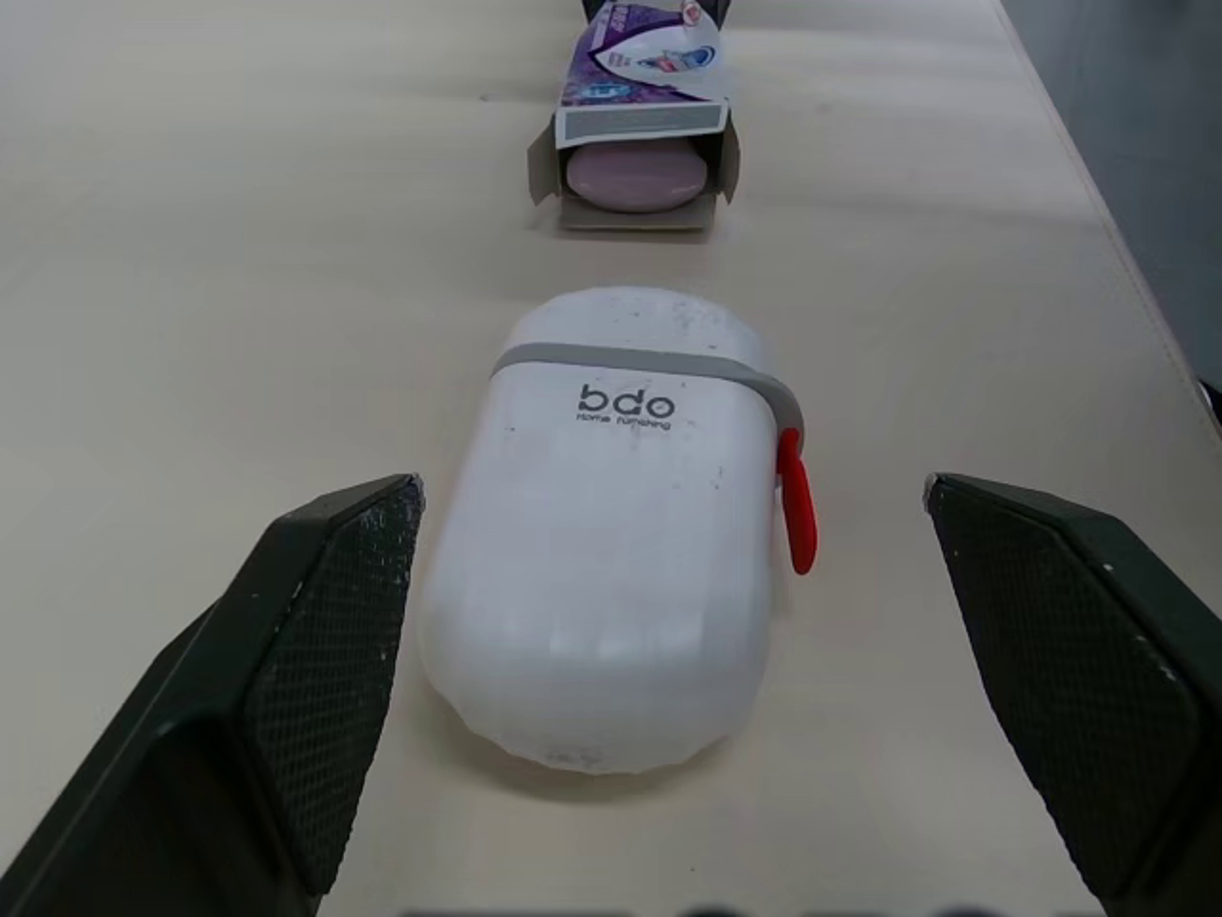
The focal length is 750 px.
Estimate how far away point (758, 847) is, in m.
0.129
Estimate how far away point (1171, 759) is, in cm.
6.0
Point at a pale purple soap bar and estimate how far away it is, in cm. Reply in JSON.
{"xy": [648, 178], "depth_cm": 25.3}
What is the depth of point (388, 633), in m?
0.088
